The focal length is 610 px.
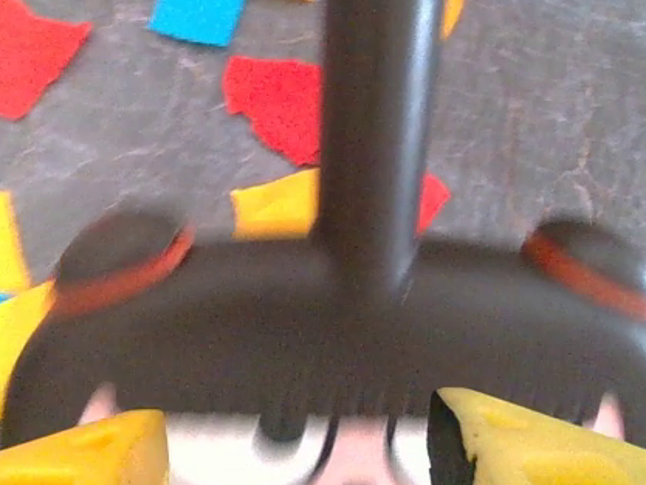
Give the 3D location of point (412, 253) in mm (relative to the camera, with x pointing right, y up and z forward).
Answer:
(17, -2, 116)

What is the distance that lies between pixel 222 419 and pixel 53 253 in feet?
0.58

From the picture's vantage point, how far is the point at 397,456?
12.9 centimetres

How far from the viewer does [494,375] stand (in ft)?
0.40

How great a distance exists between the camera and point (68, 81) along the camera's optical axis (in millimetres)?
289

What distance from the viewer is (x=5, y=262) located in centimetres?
26.0

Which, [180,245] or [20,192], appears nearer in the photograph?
[180,245]

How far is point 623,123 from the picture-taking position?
1.049 feet

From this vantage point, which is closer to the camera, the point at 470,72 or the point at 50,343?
the point at 50,343

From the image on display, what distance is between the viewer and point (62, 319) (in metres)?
0.11

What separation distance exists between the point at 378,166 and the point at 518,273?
3.7 cm

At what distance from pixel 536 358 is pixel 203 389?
0.06 m

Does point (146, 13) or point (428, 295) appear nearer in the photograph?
point (428, 295)

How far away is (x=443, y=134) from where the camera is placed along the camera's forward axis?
1.002ft

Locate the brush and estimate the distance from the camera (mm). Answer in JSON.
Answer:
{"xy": [343, 306], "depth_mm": 114}

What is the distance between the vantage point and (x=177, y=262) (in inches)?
4.43

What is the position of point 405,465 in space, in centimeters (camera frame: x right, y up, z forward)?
(1.7, -4.6, 13.0)

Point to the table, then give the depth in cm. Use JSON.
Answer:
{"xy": [606, 87], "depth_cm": 32.6}

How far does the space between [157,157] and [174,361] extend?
187 millimetres
